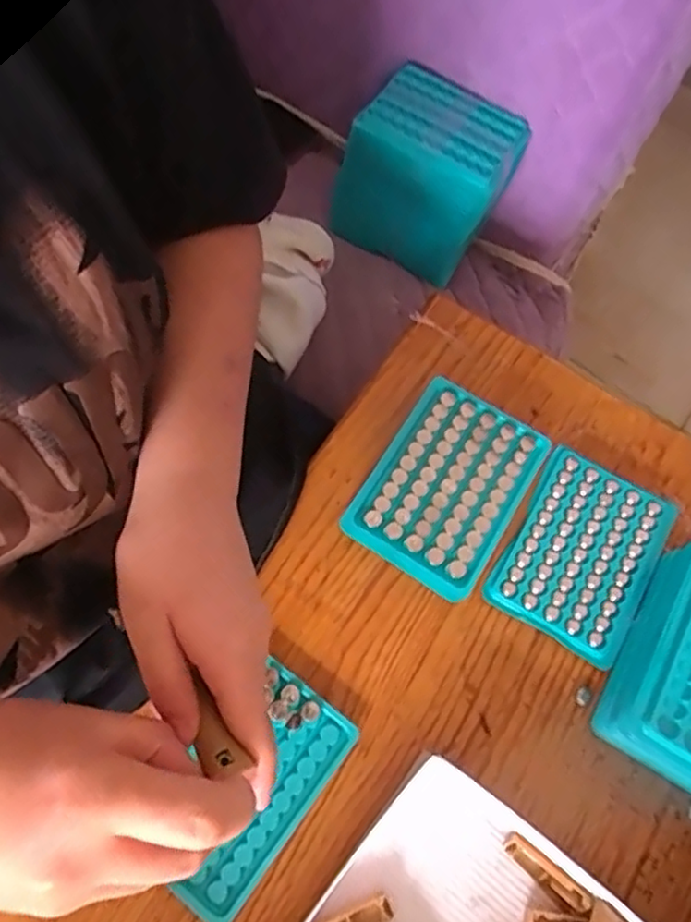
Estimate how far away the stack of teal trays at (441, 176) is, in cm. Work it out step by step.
Opposite edges: (463, 87), (376, 254)
Real size ≈ 17.3 cm
Size in pixels = √((463 − 376)² + (254 − 87)²) = 188 px
Focal length ≈ 650 px
Distance = focal length × real size / size in pixels = 650 × 17.3 / 188 = 59.8 cm
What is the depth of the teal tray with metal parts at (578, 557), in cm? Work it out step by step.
Opposite edges: (622, 478), (541, 632)
Real size ≈ 11.9 cm
Size in pixels = √((622 − 541)² + (632 − 478)²) = 174 px
Distance = focal length × real size / size in pixels = 650 × 11.9 / 174 = 44.5 cm
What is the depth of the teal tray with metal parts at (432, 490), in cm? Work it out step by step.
Opposite edges: (502, 411), (399, 570)
Real size ≈ 13.1 cm
Size in pixels = √((502 − 399)² + (570 − 411)²) = 189 px
Distance = focal length × real size / size in pixels = 650 × 13.1 / 189 = 45.1 cm
